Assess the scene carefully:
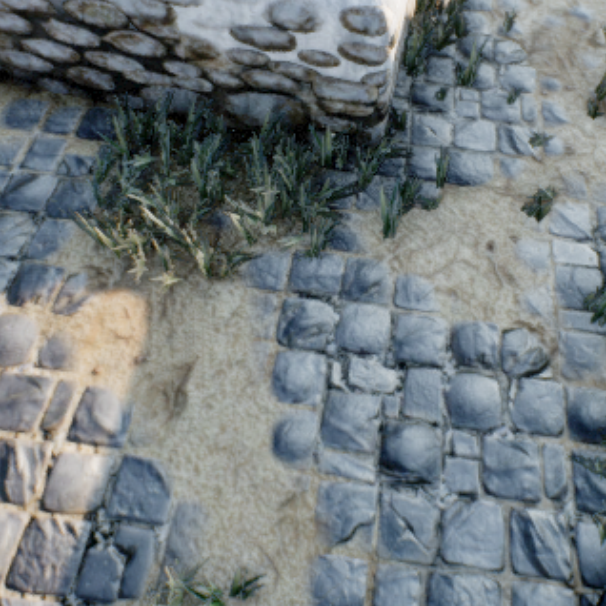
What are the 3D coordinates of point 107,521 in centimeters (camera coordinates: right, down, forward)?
(-70, 77, 249)

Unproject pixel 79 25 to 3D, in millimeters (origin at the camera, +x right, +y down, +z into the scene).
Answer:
(-1099, -1373, 2921)

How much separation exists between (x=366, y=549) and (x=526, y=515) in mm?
624

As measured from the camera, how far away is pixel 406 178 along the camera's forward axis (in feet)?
9.39

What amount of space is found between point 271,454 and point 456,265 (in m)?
1.20

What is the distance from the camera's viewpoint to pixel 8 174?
126 inches

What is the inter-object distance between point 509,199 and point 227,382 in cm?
167

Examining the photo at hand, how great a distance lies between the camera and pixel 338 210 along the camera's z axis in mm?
3057

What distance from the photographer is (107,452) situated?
259cm

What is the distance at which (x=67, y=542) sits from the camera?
96.9 inches

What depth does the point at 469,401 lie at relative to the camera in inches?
103

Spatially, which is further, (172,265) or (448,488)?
(172,265)

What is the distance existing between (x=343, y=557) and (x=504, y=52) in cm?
295

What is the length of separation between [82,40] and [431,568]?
284cm

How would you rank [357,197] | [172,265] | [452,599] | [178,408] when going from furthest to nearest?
1. [357,197]
2. [172,265]
3. [178,408]
4. [452,599]

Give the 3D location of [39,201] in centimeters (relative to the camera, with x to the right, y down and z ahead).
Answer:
(-130, -53, 312)

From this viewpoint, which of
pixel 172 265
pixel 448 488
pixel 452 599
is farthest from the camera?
pixel 172 265

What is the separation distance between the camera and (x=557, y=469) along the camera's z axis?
2.50 meters

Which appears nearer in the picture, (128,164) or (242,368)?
(242,368)

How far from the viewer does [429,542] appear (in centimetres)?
241

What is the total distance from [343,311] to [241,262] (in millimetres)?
549

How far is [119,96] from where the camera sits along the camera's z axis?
3328mm

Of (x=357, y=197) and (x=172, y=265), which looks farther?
(x=357, y=197)
